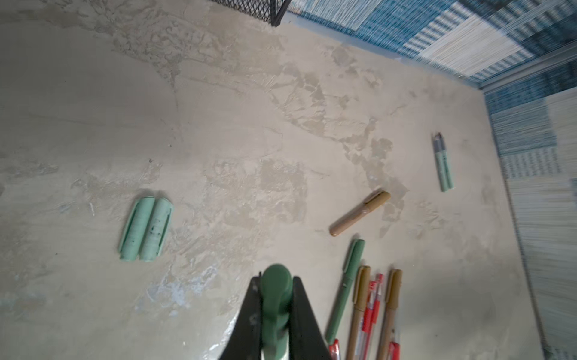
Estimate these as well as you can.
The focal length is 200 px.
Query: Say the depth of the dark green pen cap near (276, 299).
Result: It's roughly 73 mm from the lens.
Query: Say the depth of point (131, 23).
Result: It's roughly 232 mm from the lens.
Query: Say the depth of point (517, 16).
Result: It's roughly 425 mm from the lens.
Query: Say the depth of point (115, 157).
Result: It's roughly 205 mm from the lens.
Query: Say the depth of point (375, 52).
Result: It's roughly 423 mm from the lens.
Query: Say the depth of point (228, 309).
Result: It's roughly 226 mm from the lens.
